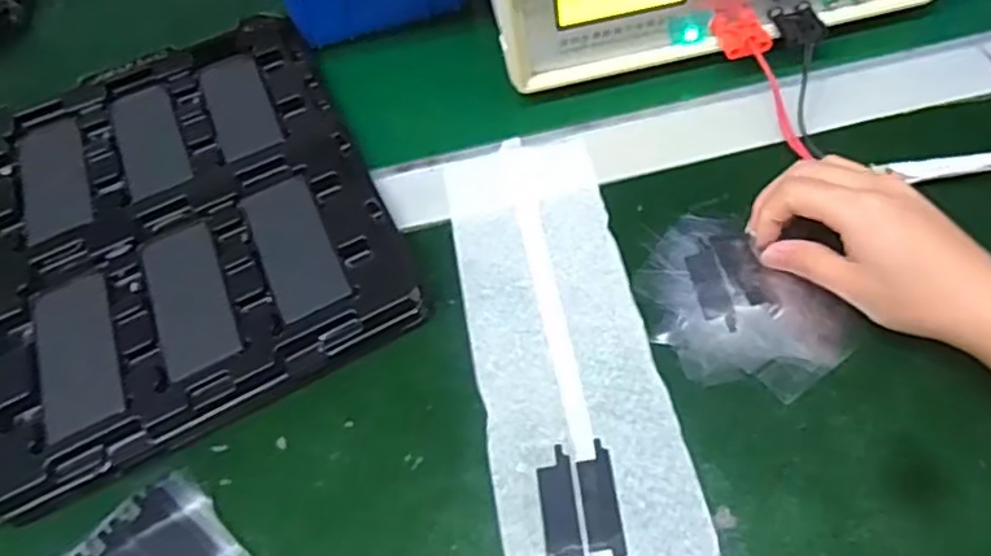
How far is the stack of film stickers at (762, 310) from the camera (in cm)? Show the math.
Edges: (655, 243), (831, 372)
Real size ≈ 11.4 cm
Size in the image = √((831 − 655)² + (372 − 243)²) = 218 px
Focal length ≈ 730 px
Distance from the camera = focal length × real size ÷ size in the image = 730 × 11.4 ÷ 218 = 38.2 cm
